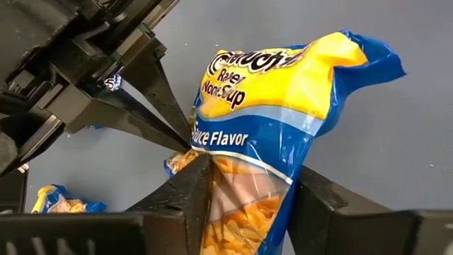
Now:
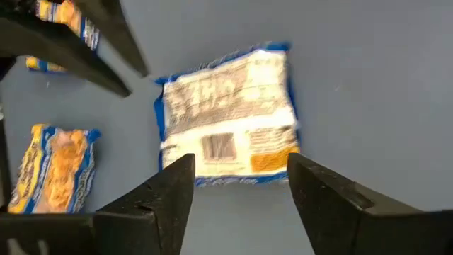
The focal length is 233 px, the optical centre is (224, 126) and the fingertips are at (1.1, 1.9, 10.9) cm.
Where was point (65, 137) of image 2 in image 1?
[67, 207]
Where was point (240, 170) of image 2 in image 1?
out of view
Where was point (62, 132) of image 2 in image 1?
[64, 201]
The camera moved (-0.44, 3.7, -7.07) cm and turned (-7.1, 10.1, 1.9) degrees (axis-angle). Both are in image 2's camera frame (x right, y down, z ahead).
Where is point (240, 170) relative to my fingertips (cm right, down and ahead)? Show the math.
Match in image 1: out of view, so can't triangulate
Depth ≈ 17.4 cm
Right of the camera = (x - centre x) × depth / focal length = (240 - 224) × 17.4 / 233 = 1.2 cm
Down from the camera = (y - centre y) × depth / focal length = (170 - 126) × 17.4 / 233 = 3.3 cm
Offset = (right, down, depth) - fingertips = (1.2, 3.3, 17.4) - (1.1, 1.9, 10.9) = (0.1, 1.4, 6.5) cm
Would the fingertips close on that exact spot? no
